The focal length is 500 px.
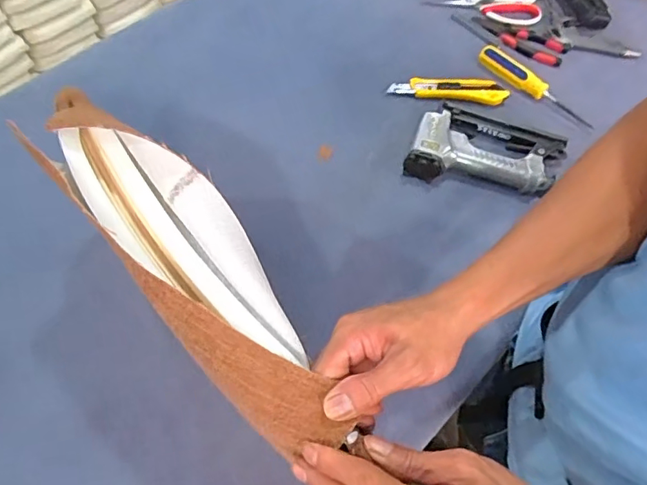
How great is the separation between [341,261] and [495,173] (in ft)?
0.77

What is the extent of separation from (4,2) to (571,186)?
1.50 m

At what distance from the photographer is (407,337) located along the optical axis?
1.108 feet

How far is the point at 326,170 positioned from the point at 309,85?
0.17 meters

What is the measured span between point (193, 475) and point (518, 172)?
0.53m

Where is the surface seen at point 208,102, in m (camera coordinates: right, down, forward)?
(-0.166, -0.202, 0.721)

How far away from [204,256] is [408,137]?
17.16 inches

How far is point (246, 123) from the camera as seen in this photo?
0.71 meters

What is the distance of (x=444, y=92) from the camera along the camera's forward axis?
2.467ft

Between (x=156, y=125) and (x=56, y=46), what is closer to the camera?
(x=156, y=125)

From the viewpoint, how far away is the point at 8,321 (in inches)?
21.73

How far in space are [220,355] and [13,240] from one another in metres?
0.41

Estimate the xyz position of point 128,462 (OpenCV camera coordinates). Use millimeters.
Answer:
(-190, 214, 481)

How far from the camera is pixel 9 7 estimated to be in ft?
4.28

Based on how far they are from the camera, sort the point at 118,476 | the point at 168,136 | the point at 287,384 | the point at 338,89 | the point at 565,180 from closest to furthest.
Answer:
the point at 287,384 → the point at 565,180 → the point at 118,476 → the point at 168,136 → the point at 338,89

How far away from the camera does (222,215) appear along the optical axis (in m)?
0.38

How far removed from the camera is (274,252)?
612mm

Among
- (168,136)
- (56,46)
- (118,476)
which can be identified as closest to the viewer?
(118,476)

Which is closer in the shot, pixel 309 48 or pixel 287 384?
pixel 287 384

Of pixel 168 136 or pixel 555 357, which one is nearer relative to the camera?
pixel 555 357

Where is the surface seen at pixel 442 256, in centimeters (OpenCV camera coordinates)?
(14.8, 1.7, 63.8)

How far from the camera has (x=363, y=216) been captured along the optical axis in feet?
2.14

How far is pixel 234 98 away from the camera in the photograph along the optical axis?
733 millimetres
